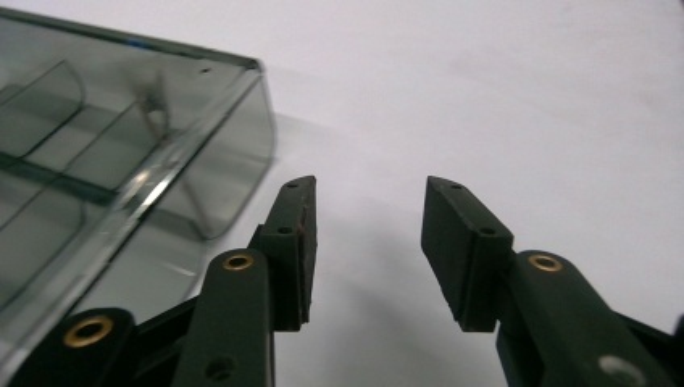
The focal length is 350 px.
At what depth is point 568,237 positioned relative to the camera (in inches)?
5.43

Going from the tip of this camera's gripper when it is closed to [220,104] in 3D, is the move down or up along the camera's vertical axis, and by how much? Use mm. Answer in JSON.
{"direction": "up", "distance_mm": 38}

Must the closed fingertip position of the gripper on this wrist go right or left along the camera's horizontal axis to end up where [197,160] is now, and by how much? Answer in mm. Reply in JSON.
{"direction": "left", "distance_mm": 55}

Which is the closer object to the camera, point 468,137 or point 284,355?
point 284,355

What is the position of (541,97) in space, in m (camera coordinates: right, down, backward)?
(0.107, -0.051, -0.186)

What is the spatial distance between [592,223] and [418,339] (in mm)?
88

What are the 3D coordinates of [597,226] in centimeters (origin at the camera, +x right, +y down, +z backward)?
(10.3, 1.3, -14.0)

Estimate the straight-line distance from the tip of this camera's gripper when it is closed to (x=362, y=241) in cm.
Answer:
3.1

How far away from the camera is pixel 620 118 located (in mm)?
175

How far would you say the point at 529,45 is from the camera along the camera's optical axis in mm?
215

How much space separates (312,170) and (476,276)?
10.3cm

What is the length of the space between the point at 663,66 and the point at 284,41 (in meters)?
0.223

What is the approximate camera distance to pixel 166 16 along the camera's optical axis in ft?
0.820

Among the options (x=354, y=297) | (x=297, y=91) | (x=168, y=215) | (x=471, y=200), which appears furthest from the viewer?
(x=297, y=91)

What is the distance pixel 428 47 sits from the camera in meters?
0.217

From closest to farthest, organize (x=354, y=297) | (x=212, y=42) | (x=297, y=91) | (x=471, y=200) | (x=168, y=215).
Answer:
1. (x=471, y=200)
2. (x=168, y=215)
3. (x=354, y=297)
4. (x=297, y=91)
5. (x=212, y=42)

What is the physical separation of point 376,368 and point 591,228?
102 millimetres

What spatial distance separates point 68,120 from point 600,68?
0.298 metres

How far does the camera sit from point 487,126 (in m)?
0.175

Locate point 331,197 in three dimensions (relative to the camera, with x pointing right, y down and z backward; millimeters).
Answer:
(-4, 2, -153)

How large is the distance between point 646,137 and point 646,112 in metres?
0.020

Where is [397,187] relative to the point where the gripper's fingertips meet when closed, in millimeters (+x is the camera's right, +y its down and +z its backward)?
(16, -9, -43)

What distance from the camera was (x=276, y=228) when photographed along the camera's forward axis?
0.077 metres

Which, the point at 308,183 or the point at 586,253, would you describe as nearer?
the point at 308,183

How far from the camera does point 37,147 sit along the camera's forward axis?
177 mm

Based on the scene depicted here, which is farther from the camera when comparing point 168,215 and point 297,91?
point 297,91

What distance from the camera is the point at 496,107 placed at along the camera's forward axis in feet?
0.601
